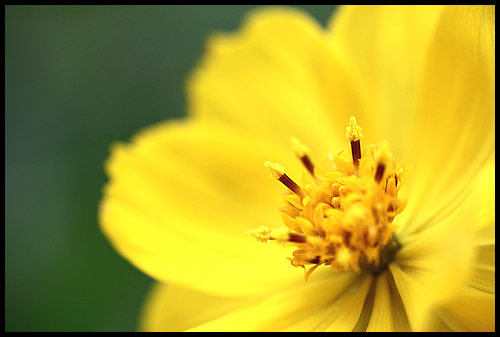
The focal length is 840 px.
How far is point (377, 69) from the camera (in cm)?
6.5
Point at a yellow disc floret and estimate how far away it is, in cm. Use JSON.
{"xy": [341, 207], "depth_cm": 5.6}
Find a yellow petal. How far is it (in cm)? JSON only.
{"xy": [263, 307], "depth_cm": 5.8}
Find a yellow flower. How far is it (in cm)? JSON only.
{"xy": [315, 105], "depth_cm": 6.8}
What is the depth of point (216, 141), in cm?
6.7
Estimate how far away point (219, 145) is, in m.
0.067
